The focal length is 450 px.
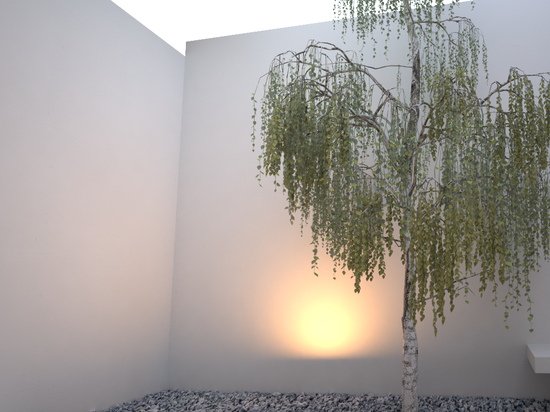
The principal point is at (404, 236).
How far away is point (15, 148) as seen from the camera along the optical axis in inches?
113

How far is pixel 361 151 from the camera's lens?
158 inches

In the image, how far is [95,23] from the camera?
349 centimetres

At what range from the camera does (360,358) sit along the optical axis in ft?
12.5

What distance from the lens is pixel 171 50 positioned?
432 cm

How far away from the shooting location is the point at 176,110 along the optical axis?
437cm

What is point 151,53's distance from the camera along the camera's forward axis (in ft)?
13.3

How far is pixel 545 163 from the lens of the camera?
294 centimetres

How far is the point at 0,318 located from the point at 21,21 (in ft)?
6.25

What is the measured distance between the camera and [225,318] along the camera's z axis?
4097 mm

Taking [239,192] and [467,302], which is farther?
[239,192]

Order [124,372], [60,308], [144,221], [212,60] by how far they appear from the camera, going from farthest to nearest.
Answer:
[212,60] > [144,221] > [124,372] > [60,308]

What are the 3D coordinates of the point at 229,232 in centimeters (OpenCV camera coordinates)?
(-161, -4, 419)

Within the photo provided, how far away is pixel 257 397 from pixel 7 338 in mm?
1754

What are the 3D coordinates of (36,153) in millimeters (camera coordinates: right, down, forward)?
(-2441, -551, 2999)

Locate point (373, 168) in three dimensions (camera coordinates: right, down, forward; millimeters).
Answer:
(-264, -604, 3985)

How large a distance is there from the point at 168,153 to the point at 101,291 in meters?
1.43

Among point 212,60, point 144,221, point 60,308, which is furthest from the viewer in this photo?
point 212,60

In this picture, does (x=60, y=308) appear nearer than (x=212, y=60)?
Yes

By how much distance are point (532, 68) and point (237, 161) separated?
2768 millimetres

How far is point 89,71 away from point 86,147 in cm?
59

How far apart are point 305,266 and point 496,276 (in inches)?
65.2

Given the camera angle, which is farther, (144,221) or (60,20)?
(144,221)
